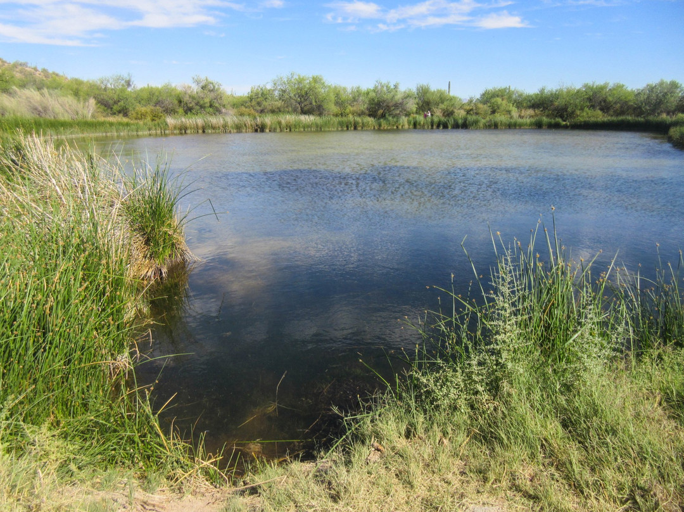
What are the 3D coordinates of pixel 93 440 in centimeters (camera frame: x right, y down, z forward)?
(-131, 97, 226)

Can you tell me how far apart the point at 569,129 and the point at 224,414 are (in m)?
36.0

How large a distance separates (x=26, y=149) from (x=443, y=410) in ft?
18.6

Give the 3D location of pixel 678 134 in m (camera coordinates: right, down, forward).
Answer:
(14.74, -5.31, 18.84)

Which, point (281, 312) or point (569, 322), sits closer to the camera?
point (569, 322)

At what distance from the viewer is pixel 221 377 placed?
3.61 metres

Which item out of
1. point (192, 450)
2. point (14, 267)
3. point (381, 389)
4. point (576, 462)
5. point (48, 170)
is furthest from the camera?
point (48, 170)

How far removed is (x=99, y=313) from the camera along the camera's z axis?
2938 mm

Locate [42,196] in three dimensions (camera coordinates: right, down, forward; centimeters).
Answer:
(-300, -59, 430)

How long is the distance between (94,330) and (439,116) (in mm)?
37764

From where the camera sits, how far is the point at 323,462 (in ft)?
7.96

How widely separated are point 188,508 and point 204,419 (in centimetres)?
110

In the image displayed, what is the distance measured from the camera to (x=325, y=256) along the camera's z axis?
20.3ft

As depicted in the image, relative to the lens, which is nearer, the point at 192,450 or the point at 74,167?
the point at 192,450

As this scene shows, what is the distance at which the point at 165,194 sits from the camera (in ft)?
18.6

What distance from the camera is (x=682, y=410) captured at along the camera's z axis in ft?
7.59

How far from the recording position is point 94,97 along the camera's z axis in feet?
159

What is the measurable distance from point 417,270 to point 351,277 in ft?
2.79

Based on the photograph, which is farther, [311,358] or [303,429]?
[311,358]

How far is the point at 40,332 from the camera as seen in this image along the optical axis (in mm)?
2355

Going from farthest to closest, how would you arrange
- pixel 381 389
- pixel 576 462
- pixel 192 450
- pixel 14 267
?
pixel 381 389, pixel 192 450, pixel 14 267, pixel 576 462

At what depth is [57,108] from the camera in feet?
84.4

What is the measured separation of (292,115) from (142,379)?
31448 mm
